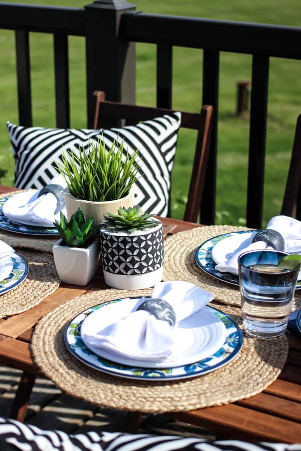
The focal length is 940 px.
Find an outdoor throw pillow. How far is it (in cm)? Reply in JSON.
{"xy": [134, 137], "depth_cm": 238.6}
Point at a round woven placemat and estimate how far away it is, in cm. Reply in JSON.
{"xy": [151, 392], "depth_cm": 133.7}
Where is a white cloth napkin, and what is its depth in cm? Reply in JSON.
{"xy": [147, 326], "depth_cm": 141.5}
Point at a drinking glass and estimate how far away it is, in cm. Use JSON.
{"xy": [266, 293], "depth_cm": 145.0}
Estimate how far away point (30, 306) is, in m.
1.572
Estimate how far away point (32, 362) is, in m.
1.412
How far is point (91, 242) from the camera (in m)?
1.684
